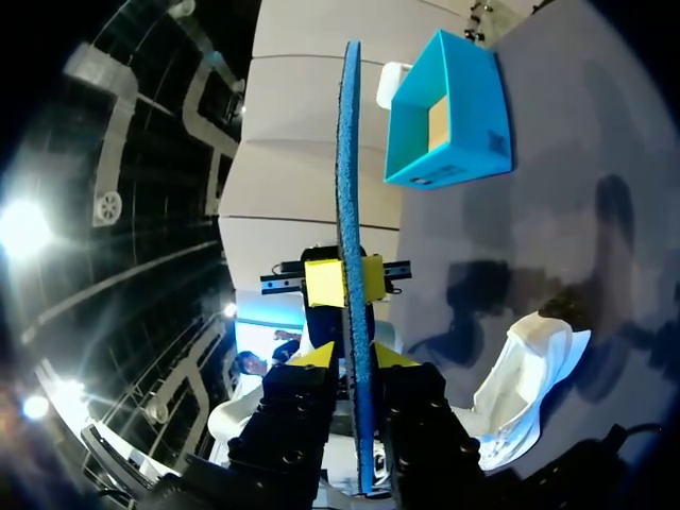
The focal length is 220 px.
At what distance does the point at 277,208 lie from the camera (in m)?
1.533

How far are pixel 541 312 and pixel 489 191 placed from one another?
0.278 metres

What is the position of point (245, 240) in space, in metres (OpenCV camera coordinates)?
(-0.854, -0.163, 1.604)

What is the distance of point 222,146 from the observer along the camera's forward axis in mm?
4397

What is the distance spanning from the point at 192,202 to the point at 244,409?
5263 mm

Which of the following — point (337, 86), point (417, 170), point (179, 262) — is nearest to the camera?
point (417, 170)

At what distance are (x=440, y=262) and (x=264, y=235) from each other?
1388 millimetres

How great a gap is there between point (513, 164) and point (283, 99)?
6.032 feet

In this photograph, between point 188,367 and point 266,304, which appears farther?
point 188,367

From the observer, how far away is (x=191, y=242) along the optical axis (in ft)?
13.805

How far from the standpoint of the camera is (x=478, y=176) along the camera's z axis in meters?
0.391

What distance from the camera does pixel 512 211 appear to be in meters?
0.309

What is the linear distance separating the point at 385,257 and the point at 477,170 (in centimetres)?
135.0

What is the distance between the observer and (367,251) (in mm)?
1667

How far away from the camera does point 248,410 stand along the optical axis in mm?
391

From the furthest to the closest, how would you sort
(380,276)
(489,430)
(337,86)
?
(337,86), (489,430), (380,276)

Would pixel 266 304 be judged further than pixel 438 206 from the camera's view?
Yes

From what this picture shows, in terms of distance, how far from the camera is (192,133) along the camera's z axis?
3269 mm

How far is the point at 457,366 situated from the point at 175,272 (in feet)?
17.503

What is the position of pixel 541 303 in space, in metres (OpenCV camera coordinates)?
(0.272, 0.061, 0.238)

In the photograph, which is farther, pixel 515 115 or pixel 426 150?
pixel 426 150

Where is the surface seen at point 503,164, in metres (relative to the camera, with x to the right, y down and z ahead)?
(0.256, -0.168, 0.298)

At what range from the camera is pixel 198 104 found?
299.0 cm
